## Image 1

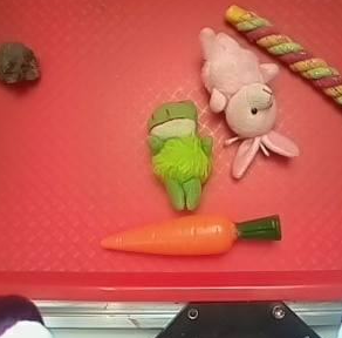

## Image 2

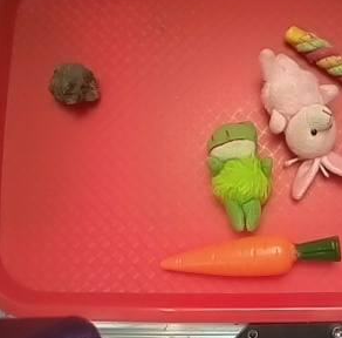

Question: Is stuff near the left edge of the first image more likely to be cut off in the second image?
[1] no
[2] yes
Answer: 1

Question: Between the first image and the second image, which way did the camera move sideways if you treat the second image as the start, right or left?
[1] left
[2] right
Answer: 2

